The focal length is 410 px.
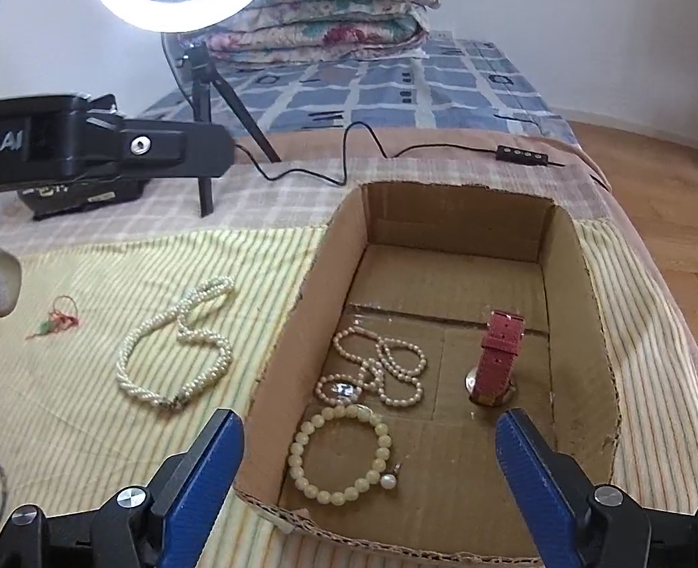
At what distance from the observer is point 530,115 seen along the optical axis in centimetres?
65.5

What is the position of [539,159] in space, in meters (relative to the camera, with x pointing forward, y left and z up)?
(0.469, -0.242, 0.163)

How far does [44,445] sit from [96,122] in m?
0.29

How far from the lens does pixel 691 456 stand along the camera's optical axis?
0.594 ft

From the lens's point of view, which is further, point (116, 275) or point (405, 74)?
point (405, 74)

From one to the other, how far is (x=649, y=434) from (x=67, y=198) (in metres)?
0.72

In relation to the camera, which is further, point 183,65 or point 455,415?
point 183,65

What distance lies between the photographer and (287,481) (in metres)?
0.21

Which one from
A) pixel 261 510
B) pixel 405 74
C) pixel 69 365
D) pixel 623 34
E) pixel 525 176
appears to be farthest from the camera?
pixel 623 34

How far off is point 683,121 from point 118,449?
7.059 ft

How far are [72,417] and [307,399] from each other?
7.67 inches

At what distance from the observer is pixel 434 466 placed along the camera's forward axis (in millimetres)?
209

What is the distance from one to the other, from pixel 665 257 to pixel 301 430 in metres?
1.02

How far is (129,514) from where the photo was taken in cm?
6.4

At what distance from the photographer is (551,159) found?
48.3cm

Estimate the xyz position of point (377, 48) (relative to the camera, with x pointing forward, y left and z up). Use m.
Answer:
(1.014, -0.072, 0.666)

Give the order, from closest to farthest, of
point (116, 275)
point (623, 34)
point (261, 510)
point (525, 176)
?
point (261, 510), point (116, 275), point (525, 176), point (623, 34)

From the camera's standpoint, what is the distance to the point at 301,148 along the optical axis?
1.784 ft

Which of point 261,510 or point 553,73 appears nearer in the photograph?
point 261,510

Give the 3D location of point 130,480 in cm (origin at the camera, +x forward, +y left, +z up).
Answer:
(21.9, 14.6, -12.6)

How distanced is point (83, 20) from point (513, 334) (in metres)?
1.06

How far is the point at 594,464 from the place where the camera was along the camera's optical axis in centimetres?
15.8

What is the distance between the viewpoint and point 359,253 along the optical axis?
339 mm
